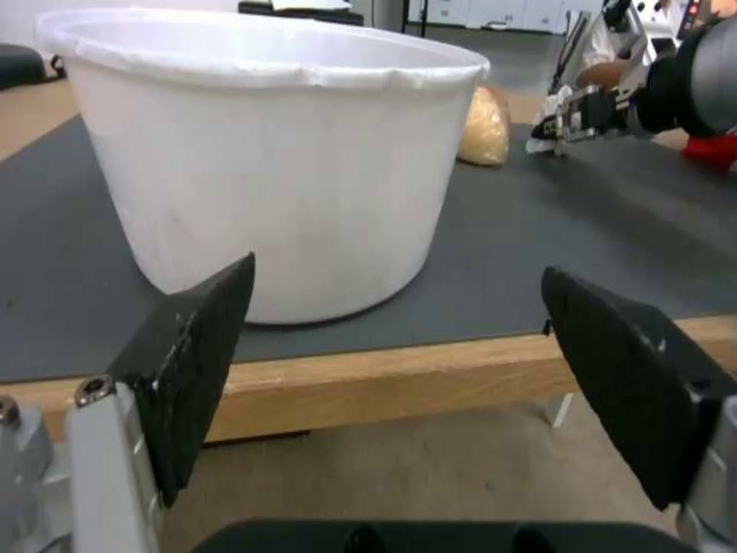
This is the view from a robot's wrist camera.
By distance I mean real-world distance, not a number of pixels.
distance point 346,507 to point 614,216 - 87.8 centimetres.
point 714,114 range from camera - 28.8 centimetres.
closer: point 346,507 or point 150,157 - Point 150,157.
